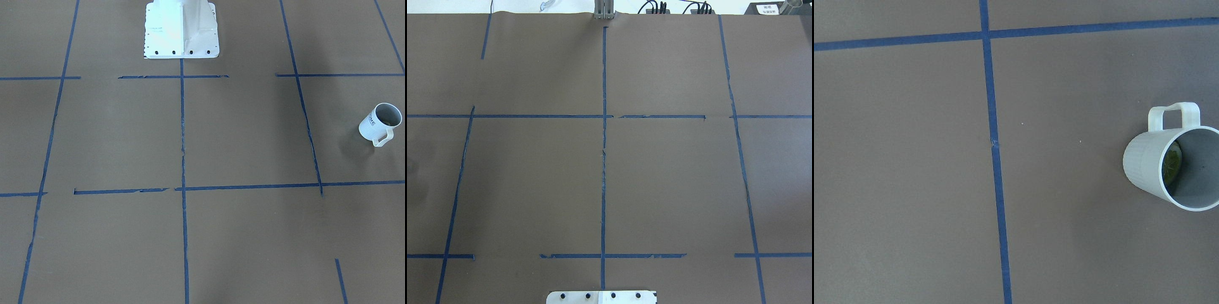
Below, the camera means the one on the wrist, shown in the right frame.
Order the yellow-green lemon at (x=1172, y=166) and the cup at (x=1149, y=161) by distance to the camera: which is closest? Pretty sure it's the cup.
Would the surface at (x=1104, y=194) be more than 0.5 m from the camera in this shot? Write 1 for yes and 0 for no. 0
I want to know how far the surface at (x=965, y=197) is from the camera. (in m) Roughly 0.374 m from the viewpoint.
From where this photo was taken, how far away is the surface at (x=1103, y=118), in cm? About 37.7 cm.
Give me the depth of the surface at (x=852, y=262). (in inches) It's about 14.6 in away.
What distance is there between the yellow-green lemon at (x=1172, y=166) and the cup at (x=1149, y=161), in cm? Best guess: 7.7 cm.
